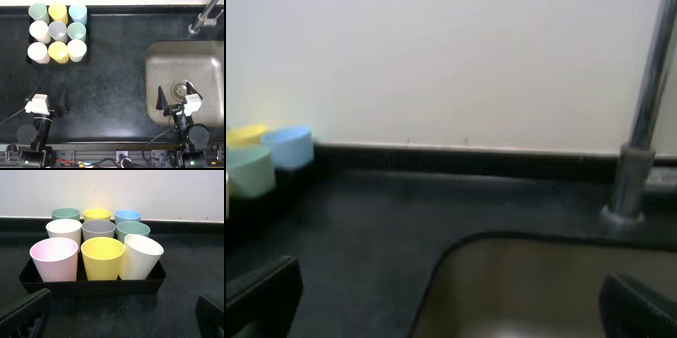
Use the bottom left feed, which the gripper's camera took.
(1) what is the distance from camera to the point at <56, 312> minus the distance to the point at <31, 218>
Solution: About -22.0 cm
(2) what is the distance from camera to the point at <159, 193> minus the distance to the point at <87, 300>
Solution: About 17.4 cm
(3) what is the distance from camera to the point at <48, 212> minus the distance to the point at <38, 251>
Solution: About 20.3 cm
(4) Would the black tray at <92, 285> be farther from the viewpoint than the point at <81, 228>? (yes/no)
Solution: No
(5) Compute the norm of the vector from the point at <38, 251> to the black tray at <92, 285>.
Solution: About 10.8 cm
